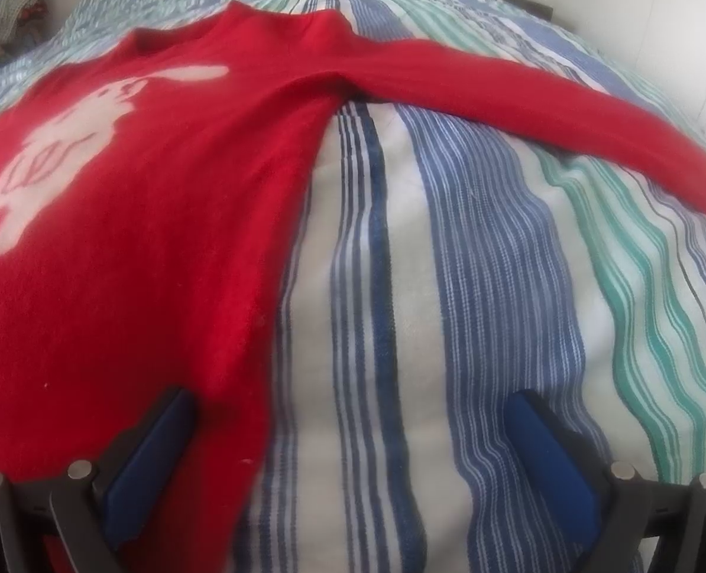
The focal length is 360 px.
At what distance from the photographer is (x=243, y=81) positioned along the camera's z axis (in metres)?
0.191

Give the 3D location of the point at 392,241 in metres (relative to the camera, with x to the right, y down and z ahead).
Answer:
(0.013, -0.015, 0.120)

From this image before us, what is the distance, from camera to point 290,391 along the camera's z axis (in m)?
0.090

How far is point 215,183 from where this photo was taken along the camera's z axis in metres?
0.133

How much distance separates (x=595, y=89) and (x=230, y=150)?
29.6 centimetres

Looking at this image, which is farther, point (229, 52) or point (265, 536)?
point (229, 52)

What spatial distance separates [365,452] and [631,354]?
9.4 cm

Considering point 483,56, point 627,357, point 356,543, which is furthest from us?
point 483,56

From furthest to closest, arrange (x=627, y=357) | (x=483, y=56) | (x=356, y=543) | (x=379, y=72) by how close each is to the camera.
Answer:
(x=483, y=56) > (x=379, y=72) > (x=627, y=357) > (x=356, y=543)

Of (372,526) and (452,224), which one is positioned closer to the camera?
(372,526)

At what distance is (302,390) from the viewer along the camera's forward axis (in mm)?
90

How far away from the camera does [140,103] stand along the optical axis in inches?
7.56

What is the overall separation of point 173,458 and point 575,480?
9.6 centimetres

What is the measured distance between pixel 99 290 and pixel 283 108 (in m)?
0.126

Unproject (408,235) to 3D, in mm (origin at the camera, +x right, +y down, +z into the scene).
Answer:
(19, -17, 123)

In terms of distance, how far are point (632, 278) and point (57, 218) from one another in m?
0.246

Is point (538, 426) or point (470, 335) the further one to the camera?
point (470, 335)

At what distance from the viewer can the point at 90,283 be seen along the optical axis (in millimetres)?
100

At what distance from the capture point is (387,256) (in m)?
0.116

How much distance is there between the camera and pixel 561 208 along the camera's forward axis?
0.134 metres

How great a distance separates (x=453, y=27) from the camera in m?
0.306

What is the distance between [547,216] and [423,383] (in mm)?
89

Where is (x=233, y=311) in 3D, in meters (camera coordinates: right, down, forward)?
(-0.034, 0.007, 0.100)
